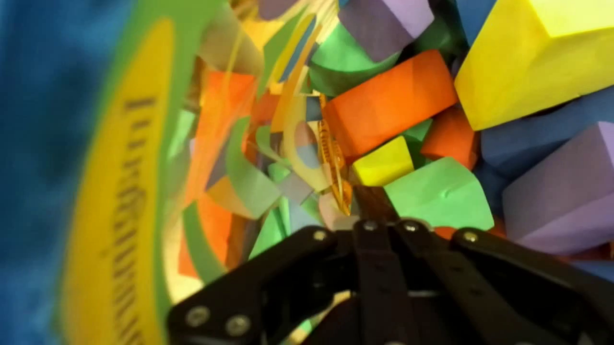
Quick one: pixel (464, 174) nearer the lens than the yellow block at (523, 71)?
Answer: no
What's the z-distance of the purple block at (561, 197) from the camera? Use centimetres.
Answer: 18.2 cm
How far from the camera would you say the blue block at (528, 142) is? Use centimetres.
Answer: 20.3 cm
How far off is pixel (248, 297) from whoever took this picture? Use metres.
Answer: 0.089 m
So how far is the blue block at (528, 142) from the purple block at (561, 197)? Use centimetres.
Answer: 3.8 cm
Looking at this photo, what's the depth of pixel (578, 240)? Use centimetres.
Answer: 19.7 cm
